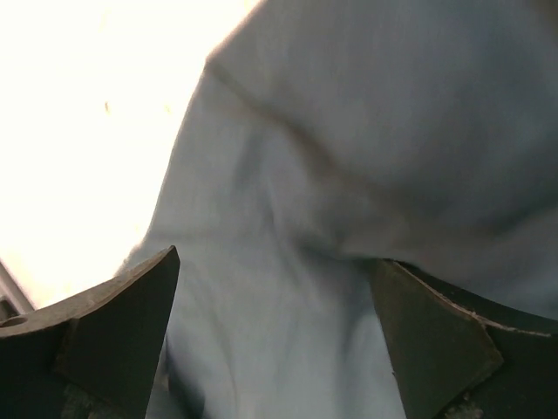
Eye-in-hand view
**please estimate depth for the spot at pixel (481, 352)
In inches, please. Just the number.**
2.7

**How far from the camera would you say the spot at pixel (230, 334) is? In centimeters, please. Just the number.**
21.2

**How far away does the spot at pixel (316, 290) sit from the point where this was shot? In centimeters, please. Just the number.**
16.8

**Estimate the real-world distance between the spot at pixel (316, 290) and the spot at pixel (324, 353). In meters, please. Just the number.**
0.035

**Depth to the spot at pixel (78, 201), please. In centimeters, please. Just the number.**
29.1

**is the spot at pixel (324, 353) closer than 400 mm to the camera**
yes

